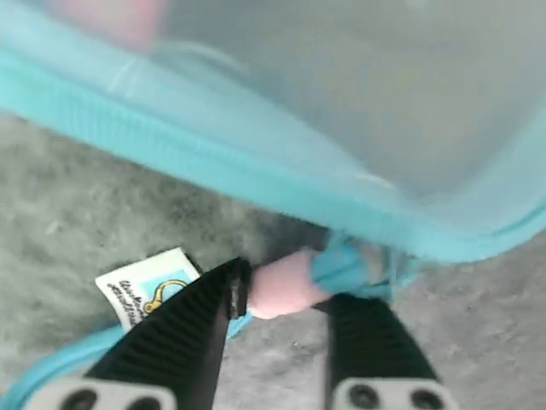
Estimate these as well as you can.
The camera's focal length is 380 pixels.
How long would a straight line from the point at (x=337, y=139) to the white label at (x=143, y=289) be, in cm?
7.4 centimetres.
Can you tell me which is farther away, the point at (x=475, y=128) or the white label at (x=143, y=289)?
The white label at (x=143, y=289).
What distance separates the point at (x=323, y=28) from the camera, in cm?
8.4 centimetres.
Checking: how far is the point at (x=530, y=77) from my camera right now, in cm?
9.1 centimetres.
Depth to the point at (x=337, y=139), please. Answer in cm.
9.6 centimetres.
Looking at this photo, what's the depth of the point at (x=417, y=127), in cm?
9.6 centimetres.
